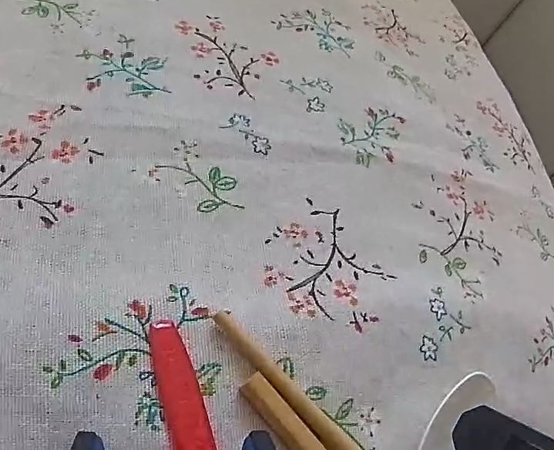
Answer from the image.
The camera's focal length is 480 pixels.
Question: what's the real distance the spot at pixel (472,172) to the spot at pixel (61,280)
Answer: 220 mm.

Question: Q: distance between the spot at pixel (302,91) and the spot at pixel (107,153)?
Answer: 104 mm.

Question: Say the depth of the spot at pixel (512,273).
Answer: 224 mm.

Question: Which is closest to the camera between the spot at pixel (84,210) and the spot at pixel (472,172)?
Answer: The spot at pixel (84,210).

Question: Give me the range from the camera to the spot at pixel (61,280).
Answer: 132 mm.

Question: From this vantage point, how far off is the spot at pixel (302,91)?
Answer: 227 mm.

